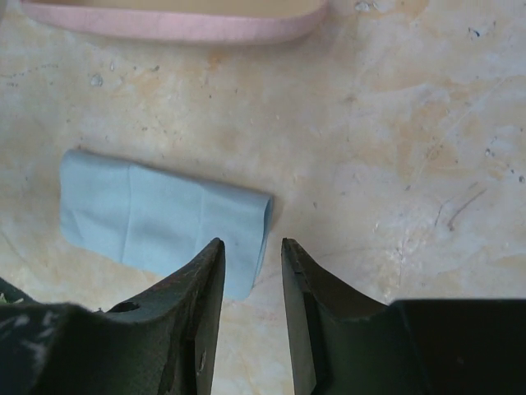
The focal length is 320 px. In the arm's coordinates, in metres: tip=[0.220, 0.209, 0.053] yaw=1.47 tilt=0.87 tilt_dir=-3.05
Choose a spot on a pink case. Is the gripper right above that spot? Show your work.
Pink case: pixel (117, 22)
Where the gripper would land: (272, 232)
Error right in the picture ≈ -0.065 m
Error up in the picture ≈ 0.103 m
Picture right, in the arm's axes = (cos(yaw), sin(yaw)) = (cos(1.47), sin(1.47)) = (0.101, 0.995)
Picture up, in the arm's axes = (-sin(yaw), cos(yaw)) = (-0.995, 0.101)
Move = error right · picture right + error up · picture up = -0.065 · (0.101, 0.995) + 0.103 · (-0.995, 0.101) = (-0.109, -0.054) m
New position = tip + move = (0.220, 0.209) + (-0.109, -0.054) = (0.111, 0.155) m
Distance to move = √((-0.109)² + (-0.054)²) = 0.122 m
Lined up (within 0.02 m)? 0.122 ≥ 0.02, so no
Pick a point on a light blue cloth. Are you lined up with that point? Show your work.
Light blue cloth: pixel (149, 218)
Where the gripper would land: (272, 232)
Error right in the picture ≈ -0.082 m
Error up in the picture ≈ 0.007 m
Picture right, in the arm's axes = (cos(yaw), sin(yaw)) = (cos(1.47), sin(1.47)) = (0.101, 0.995)
Picture up, in the arm's axes = (-sin(yaw), cos(yaw)) = (-0.995, 0.101)
Move = error right · picture right + error up · picture up = -0.082 · (0.101, 0.995) + 0.007 · (-0.995, 0.101) = (-0.015, -0.081) m
New position = tip + move = (0.220, 0.209) + (-0.015, -0.081) = (0.205, 0.128) m
Distance to move = √((-0.015)² + (-0.081)²) = 0.082 m
Lined up (within 0.02 m)? 0.082 ≥ 0.02, so no
